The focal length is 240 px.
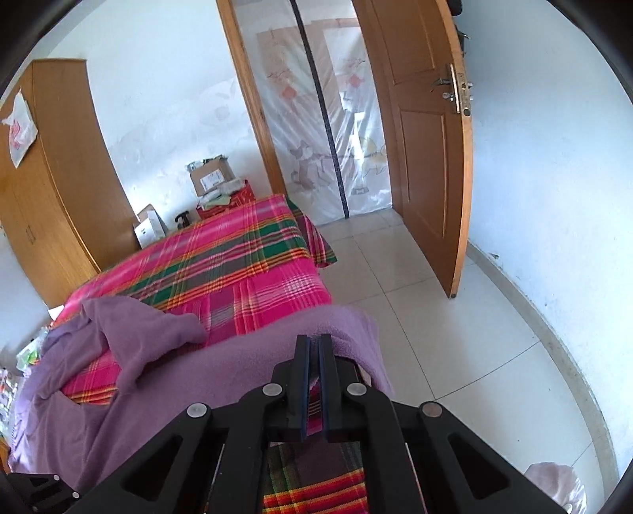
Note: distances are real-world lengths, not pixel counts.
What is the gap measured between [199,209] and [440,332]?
132.2cm

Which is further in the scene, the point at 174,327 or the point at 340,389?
the point at 174,327

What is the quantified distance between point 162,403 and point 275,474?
0.376 feet

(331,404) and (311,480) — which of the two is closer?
(331,404)

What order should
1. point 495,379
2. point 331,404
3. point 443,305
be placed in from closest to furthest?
point 331,404, point 495,379, point 443,305

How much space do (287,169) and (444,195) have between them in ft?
3.537

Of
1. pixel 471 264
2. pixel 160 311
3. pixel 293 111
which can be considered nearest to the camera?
pixel 160 311

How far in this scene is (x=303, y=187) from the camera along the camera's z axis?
1655mm

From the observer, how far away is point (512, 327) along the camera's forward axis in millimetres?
811

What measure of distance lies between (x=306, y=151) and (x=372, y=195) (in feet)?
2.022

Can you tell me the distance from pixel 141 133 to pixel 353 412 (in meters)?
1.665

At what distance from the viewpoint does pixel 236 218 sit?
0.493m

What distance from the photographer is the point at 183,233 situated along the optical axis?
0.523 metres

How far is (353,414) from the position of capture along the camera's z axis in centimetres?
7.1

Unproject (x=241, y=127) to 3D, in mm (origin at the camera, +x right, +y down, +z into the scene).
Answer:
(-403, -839, 1120)

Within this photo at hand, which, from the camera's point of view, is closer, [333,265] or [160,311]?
[160,311]

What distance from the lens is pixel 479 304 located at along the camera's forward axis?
96.5 cm

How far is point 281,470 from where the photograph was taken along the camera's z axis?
0.421ft

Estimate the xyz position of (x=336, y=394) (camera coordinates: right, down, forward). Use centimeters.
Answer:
(0.8, 4.1, 7.8)

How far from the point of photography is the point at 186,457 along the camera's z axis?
46 mm

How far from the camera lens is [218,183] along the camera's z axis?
45.83 inches

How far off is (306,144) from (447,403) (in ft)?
5.446

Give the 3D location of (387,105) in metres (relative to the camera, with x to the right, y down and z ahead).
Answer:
(0.456, -1.077, 1.184)
